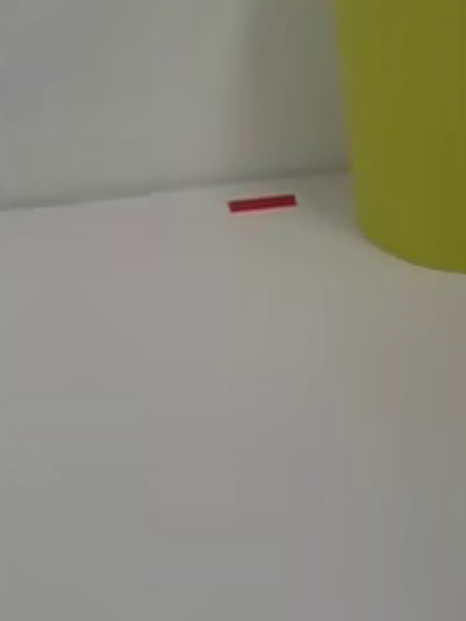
(1) please estimate depth for the point at (79, 606)
Give it in inches. Leave out the unit.
Solution: 12
(2) Check whether the point at (419, 223) lies at a greater depth than the point at (23, 106). Return a boolean.
Solution: false
(3) how far behind the point at (370, 464), depth-wise, is the point at (293, 379) in inches? Leave out the unit.
Solution: 2
(4) Can you tell how far the point at (413, 185) is from the camera in inches? Leave out the unit.
Solution: 19
(5) how far away is the point at (79, 606) from the point at (293, 379)
Give it in inches. Leave out the unit.
Solution: 6
